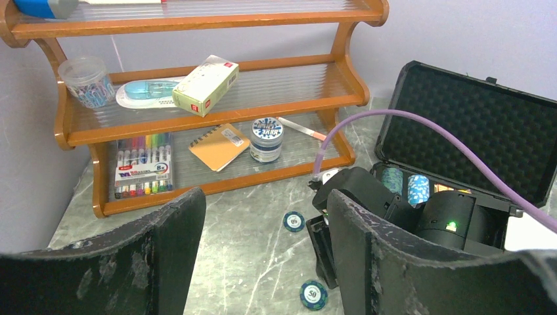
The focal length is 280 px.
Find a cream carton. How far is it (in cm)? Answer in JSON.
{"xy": [200, 90], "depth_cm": 42.9}
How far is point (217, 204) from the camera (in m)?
0.529
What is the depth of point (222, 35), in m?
0.630
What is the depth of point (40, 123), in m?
0.440
